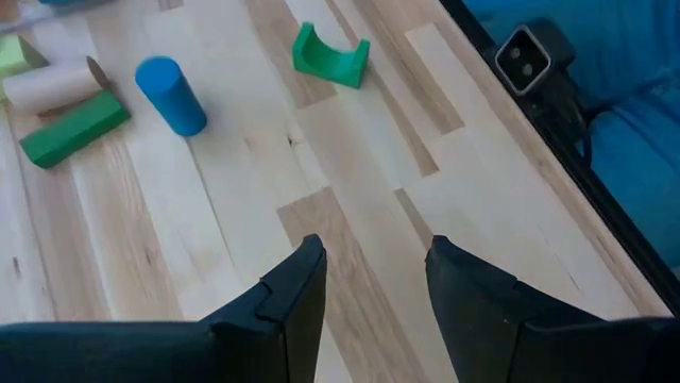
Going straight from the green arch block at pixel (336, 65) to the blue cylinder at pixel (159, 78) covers 0.140 m.
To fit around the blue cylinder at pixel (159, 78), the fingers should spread 0.029 m.
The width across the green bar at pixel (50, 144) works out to 0.027 m.
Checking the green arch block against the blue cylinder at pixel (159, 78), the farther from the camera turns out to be the green arch block.
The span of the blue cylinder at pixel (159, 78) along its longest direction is 0.064 m.
